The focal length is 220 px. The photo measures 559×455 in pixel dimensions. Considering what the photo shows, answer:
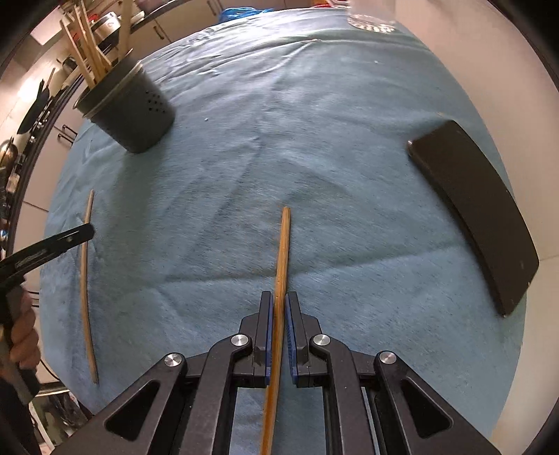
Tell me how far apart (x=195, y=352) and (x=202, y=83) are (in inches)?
11.15

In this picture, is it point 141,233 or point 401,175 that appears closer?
point 401,175

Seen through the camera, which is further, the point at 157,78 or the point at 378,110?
the point at 157,78

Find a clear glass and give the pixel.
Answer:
(372,15)

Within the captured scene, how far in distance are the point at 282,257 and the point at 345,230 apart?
4.3 centimetres

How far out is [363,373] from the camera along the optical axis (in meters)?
0.061

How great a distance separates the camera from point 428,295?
110 millimetres

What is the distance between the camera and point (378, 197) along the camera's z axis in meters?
0.131

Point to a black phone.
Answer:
[475, 209]

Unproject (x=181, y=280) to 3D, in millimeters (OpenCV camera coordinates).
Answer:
(-70, 29, 147)

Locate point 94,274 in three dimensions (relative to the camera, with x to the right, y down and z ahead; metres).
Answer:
(-0.201, 0.036, 0.172)

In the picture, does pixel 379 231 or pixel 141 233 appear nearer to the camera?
pixel 379 231

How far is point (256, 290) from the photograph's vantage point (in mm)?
134

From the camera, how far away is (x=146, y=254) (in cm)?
15.9

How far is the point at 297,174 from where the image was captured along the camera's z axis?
0.146 m

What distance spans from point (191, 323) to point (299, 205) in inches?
4.42

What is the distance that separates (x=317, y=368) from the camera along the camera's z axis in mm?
65

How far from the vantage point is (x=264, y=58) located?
0.189 m

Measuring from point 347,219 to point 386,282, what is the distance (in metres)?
0.047
